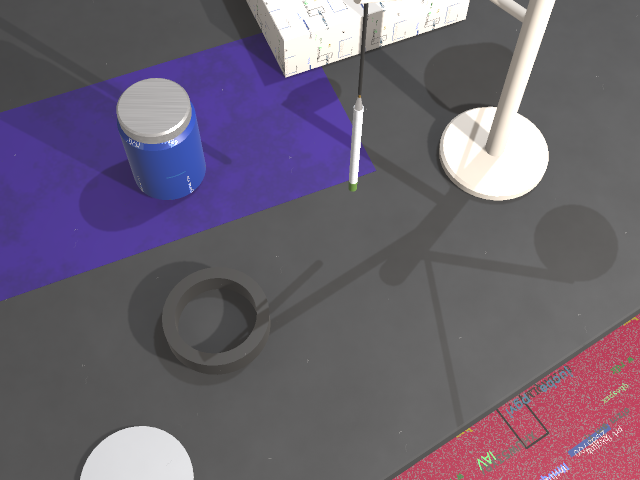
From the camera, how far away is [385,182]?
0.899 meters

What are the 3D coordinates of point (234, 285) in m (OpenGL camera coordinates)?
(-0.082, -0.043, -0.825)

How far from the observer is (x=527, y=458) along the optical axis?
1.371 meters

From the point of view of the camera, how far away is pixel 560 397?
1.420 m

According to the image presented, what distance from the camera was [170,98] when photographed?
807mm

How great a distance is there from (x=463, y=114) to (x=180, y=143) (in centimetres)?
31.0

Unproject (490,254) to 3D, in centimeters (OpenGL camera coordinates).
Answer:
(17.0, -1.4, -86.0)

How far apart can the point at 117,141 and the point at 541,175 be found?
17.59 inches

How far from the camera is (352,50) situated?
97.1 cm

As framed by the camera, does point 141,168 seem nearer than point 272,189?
Yes

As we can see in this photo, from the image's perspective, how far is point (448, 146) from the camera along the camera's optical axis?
2.968ft

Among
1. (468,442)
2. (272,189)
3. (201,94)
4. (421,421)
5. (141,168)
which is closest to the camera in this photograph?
(421,421)

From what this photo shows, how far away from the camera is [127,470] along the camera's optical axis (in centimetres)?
75.1

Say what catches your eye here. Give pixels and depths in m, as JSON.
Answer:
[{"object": "jar", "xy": [161, 138], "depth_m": 0.793}]

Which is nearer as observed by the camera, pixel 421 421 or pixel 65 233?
pixel 421 421

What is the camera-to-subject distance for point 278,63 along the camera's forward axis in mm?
972

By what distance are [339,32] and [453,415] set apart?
42.5 centimetres

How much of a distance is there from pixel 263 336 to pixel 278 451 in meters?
0.103
